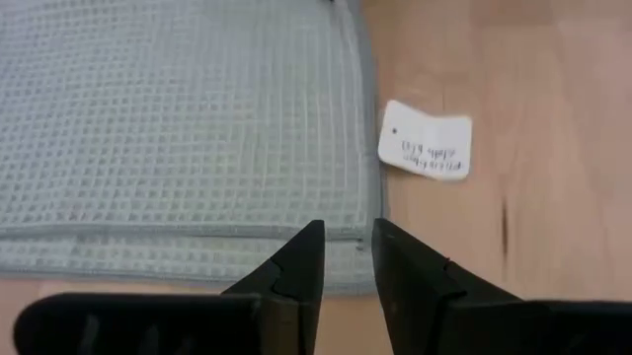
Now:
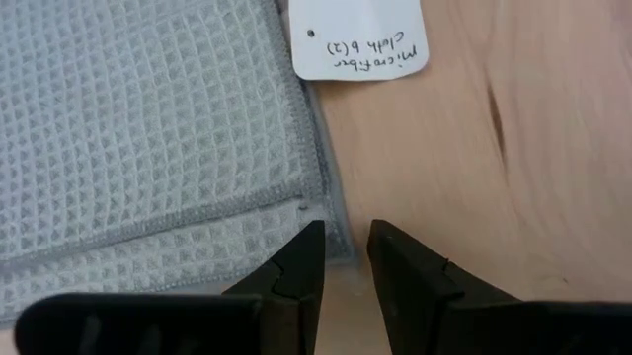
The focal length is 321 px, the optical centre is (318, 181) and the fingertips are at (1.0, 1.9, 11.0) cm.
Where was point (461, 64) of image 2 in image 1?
[488, 184]
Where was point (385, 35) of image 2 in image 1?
[442, 148]
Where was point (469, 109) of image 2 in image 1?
[488, 217]
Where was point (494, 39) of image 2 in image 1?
[513, 175]
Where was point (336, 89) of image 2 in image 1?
[400, 173]
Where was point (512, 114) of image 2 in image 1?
[514, 228]
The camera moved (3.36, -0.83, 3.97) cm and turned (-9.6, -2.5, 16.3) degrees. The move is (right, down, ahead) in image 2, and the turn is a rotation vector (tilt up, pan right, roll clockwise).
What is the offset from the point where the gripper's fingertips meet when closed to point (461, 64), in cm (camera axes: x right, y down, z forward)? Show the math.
In image 1: (488, 184)
Lens distortion: small
Corrected for the turn = (488, 184) rotated by (9.6, 2.5, -16.3) degrees = (497, 77)
Disparity in x = 497 - 461 = 36 px
Pixels from centre = 497 - 318 = 179 px
Depth = (focal length * move right - pixels from centre * move ahead) / disparity = (321 * 3.36 - 179 * 3.97) / 36 = (1078.56 - 710.63) / 36 = 367.93 / 36 = 10.2 cm
Right of the camera = (x - centre x) * depth / focal length = (461 - 318) * 10.2 / 321 = 4.5 cm
Down from the camera = (y - centre y) * depth / focal length = (64 - 181) * 10.2 / 321 = -3.7 cm
Offset = (right, down, depth) - fingertips = (4.5, -3.7, 10.2) - (1.0, 1.9, 11.0) = (3.5, -5.6, -0.8) cm
Would closing now pinch that exact spot? no
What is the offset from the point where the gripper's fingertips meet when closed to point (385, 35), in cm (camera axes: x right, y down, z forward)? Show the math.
In image 1: (442, 148)
Lens distortion: small
Corrected for the turn = (442, 148) rotated by (9.6, 2.5, -16.3) degrees = (441, 54)
Disparity in x = 441 - 385 = 56 px
Pixels from centre = 441 - 318 = 123 px
Depth = (focal length * move right - pixels from centre * move ahead) / disparity = (321 * 3.36 - 123 * 3.97) / 56 = (1078.56 - 488.31) / 56 = 590.25 / 56 = 10.5 cm
Right of the camera = (x - centre x) * depth / focal length = (385 - 318) * 10.5 / 321 = 2.2 cm
Down from the camera = (y - centre y) * depth / focal length = (35 - 181) * 10.5 / 321 = -4.8 cm
Offset = (right, down, depth) - fingertips = (2.2, -4.8, 10.5) - (1.0, 1.9, 11.0) = (1.2, -6.7, -0.5) cm
Would closing now pinch that exact spot? no
